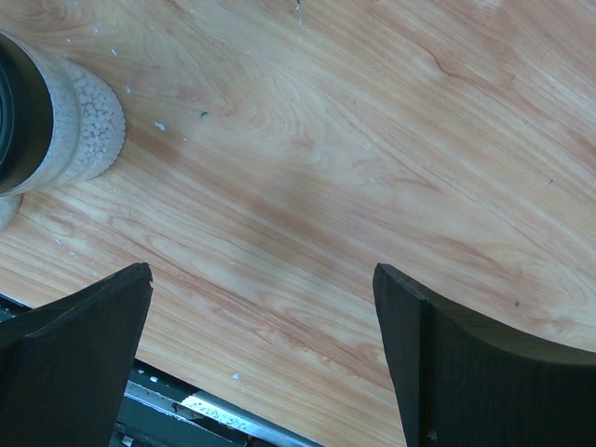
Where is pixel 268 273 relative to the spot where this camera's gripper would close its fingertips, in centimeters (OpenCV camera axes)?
(-0.5, 1.2, 10.0)

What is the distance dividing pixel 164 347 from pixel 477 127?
23.7cm

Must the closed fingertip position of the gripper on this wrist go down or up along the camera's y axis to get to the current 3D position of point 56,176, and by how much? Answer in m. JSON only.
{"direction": "up", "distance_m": 0.038}

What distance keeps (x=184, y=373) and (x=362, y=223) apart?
14.9 centimetres

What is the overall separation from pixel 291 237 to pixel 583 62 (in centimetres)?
20.3

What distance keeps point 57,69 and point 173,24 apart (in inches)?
3.40

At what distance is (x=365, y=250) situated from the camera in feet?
0.830

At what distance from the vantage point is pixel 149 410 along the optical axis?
0.849ft

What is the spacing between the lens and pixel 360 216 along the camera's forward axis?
0.248 meters

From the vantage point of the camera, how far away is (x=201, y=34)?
21.9 cm

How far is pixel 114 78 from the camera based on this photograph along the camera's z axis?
218 millimetres

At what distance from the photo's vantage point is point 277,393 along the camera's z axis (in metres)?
0.265

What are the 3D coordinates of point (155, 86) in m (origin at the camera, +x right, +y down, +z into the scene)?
(-0.081, -0.077, 0.221)

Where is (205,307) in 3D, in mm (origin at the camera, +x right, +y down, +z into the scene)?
(-58, 53, 249)

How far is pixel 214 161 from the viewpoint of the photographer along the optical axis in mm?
232

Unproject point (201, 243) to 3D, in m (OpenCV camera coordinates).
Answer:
(-0.059, 0.012, 0.241)

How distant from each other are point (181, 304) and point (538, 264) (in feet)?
0.760

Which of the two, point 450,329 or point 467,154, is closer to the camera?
point 450,329

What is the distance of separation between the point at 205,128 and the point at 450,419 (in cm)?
19.2

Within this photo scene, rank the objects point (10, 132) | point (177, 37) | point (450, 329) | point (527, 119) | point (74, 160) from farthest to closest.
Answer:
point (527, 119), point (177, 37), point (74, 160), point (10, 132), point (450, 329)

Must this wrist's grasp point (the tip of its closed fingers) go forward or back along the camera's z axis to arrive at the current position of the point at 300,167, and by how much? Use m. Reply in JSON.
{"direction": "forward", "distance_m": 0.090}

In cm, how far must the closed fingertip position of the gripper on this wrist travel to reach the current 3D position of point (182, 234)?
10.7

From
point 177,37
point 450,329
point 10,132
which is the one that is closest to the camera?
point 450,329

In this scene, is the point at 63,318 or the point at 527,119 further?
the point at 527,119

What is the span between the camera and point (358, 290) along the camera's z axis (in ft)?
0.845

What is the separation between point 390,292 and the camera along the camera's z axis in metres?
0.129

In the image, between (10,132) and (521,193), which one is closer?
(10,132)
